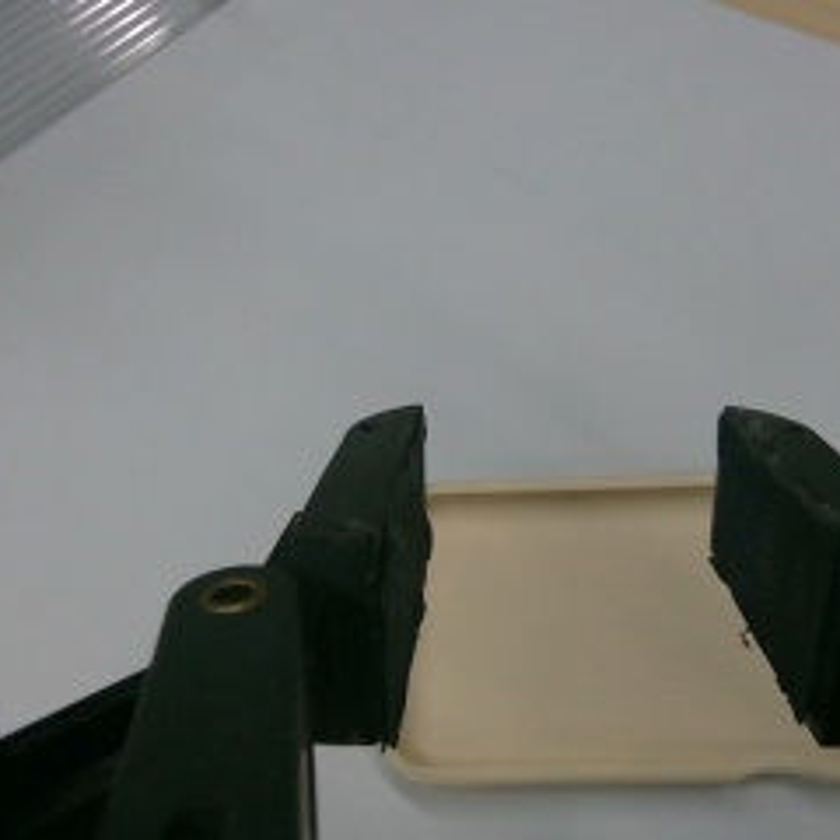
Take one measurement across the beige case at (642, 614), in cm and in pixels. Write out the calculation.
Physical size ≈ 8.0 cm
Opposite edges: (642, 481), (642, 782)
Apparent size = 782 - 481 = 301 px
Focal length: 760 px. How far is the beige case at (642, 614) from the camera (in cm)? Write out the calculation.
Depth = focal length * physical size / apparent size = 760 * 8.0 / 301 = 20.2 cm
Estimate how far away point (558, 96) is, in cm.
31.2
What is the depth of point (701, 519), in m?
0.222
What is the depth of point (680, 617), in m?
0.210
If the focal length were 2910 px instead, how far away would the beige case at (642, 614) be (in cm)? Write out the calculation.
Depth = focal length * physical size / apparent size = 2910 * 8.0 / 301 = 77.3 cm
